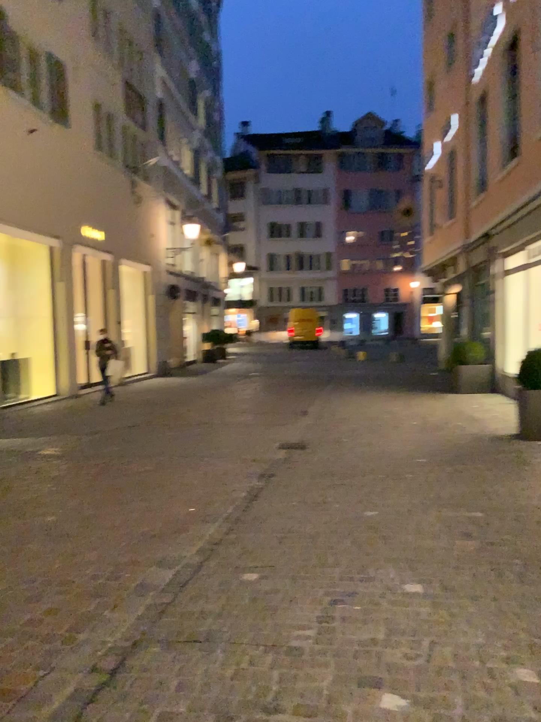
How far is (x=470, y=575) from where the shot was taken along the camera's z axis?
10.4 ft

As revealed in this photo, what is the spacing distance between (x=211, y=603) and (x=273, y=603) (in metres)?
0.31

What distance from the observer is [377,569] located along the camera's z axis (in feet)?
10.9

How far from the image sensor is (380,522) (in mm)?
4105

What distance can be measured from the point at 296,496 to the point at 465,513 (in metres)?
1.35

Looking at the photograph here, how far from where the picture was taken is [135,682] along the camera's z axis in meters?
2.33

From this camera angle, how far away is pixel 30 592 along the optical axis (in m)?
3.16

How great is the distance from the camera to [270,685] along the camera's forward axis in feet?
7.40

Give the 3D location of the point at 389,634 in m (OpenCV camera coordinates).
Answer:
(0.52, 1.23, 2.60)

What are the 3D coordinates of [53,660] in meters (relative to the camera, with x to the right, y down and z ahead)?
(-0.91, 1.29, 2.52)

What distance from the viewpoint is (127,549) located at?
3760 millimetres

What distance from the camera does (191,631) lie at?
2.72m

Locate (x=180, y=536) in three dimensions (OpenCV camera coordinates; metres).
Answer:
(-0.60, 1.23, 4.02)

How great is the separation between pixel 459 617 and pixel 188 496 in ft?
8.86

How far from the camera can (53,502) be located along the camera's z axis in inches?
187
